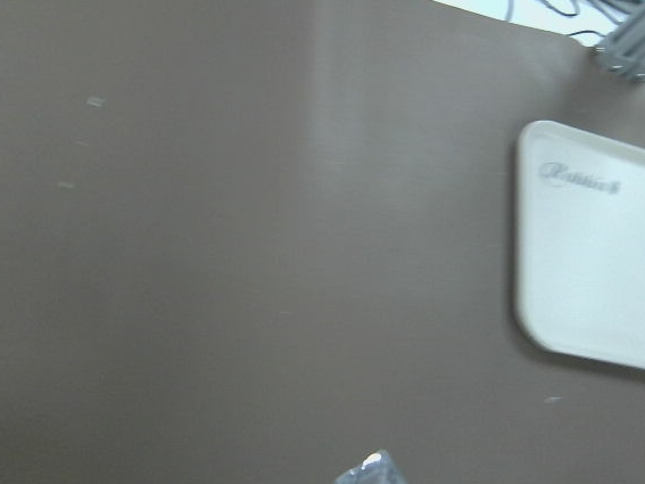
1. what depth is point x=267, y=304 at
37.6 cm
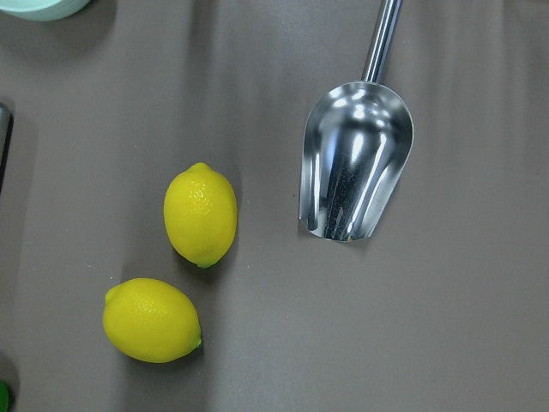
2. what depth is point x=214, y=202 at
33.8 cm
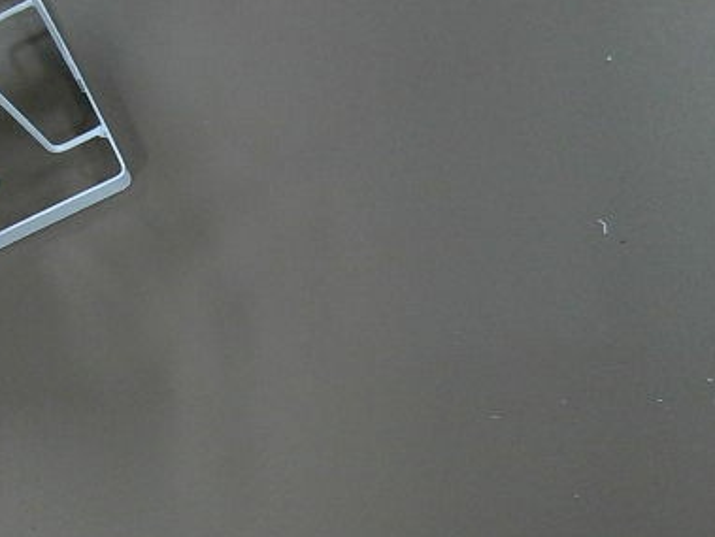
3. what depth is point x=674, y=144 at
44.1 cm
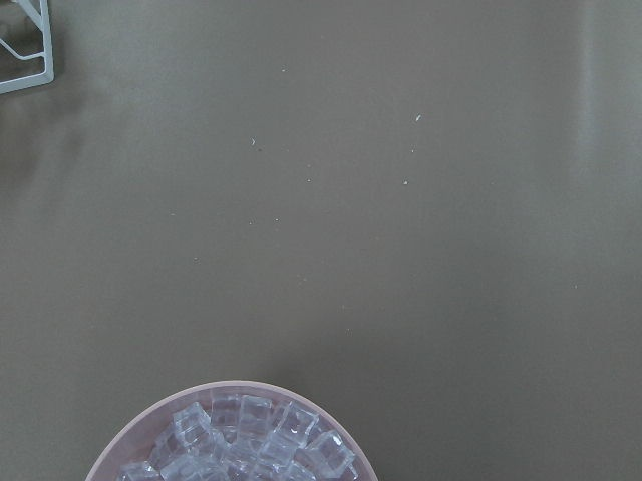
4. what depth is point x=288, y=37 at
49.4 cm
